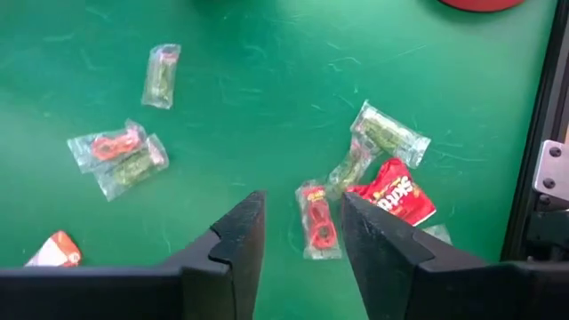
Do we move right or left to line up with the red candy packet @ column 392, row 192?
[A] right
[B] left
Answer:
A
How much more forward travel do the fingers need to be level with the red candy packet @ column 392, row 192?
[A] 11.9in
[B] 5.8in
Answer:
B
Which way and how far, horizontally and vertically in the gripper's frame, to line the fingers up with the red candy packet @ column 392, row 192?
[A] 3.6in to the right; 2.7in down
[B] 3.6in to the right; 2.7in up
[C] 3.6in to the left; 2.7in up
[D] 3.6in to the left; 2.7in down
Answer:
A
